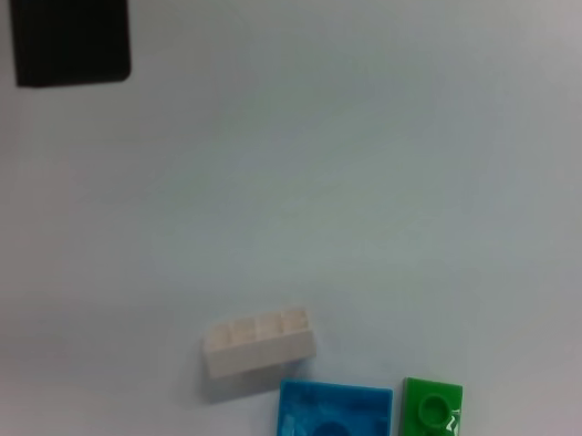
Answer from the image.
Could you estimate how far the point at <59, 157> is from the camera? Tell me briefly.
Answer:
I'd estimate 222 millimeters.
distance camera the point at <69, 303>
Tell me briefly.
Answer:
It's 210 millimeters away.
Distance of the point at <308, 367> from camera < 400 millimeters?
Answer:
Yep
